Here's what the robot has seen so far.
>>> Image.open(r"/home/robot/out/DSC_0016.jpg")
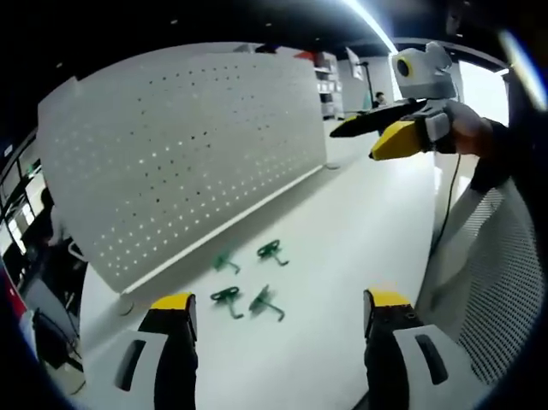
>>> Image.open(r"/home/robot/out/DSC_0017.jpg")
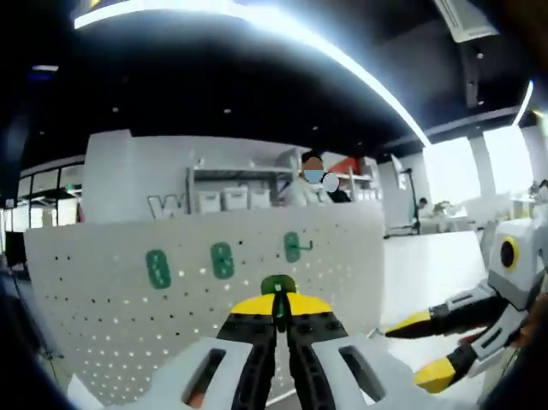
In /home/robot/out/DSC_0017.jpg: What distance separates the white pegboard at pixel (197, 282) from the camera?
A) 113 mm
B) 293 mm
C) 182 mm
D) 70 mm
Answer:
C
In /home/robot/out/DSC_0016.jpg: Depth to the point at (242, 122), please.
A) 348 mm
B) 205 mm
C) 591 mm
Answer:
A
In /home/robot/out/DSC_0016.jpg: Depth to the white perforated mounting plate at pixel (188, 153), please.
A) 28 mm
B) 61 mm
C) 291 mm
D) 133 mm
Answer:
C
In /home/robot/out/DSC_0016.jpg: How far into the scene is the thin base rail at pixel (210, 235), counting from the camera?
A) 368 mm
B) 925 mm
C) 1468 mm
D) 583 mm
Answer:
A
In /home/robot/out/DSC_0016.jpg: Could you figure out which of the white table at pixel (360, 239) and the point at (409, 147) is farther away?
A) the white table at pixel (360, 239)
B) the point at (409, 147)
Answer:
A
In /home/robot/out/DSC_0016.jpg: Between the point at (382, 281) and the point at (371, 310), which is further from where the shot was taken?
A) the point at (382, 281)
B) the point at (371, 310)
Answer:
A
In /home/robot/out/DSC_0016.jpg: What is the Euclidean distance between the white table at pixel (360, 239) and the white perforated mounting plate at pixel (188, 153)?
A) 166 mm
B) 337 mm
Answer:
B
